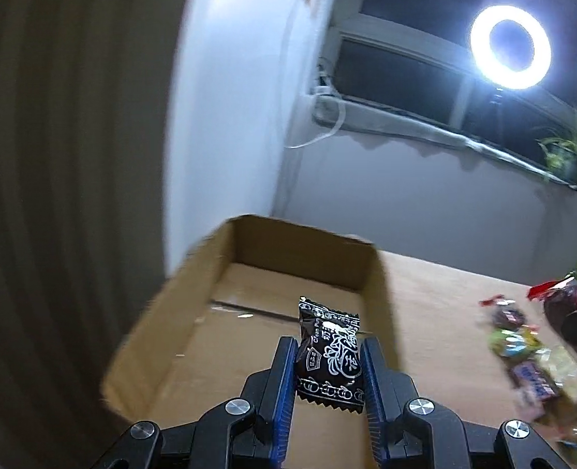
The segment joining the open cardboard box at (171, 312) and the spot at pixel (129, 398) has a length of 77 mm.
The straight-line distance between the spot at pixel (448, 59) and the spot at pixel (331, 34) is 584 mm.
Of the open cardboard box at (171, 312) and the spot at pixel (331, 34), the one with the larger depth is the spot at pixel (331, 34).
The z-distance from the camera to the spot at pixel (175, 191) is 215 mm.
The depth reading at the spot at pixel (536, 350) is 254 mm.
